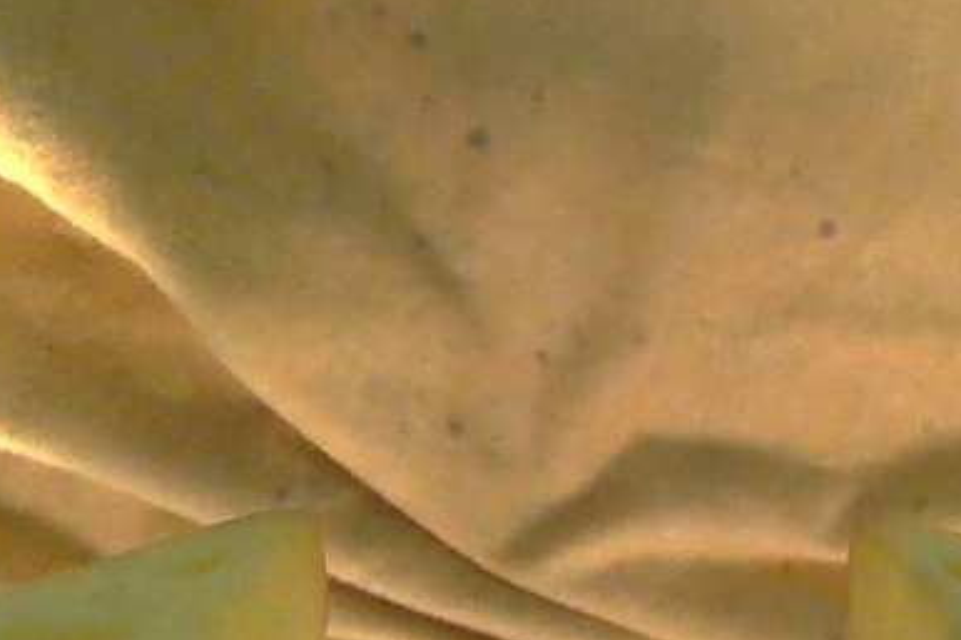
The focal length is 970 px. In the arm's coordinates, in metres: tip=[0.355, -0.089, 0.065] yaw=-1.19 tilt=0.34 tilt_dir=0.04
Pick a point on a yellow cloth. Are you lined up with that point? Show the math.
Yellow cloth: pixel (606, 108)
Spot straight below the gripper: (543, 386)
Offset right in the image ≈ 0.009 m
Offset up in the image ≈ 0.042 m
Image right, in the arm's axes = (cos(yaw), sin(yaw)) = (cos(-1.19), sin(-1.19)) = (0.372, -0.928)
Image up, in the arm's axes = (-sin(yaw), cos(yaw)) = (0.928, 0.372)
Move = offset right * image right + offset up * image up = 0.009 * (0.372, -0.928) + 0.042 * (0.928, 0.372) = (0.042, 0.007) m
Goal = tip + move = (0.355, -0.089) + (0.042, 0.007) = (0.397, -0.082) m
Distance to move = sqrt(0.042^2 + 0.007^2) = 0.043 m
Lined up (within 0.02 m)? 0.043 >= 0.02, so no
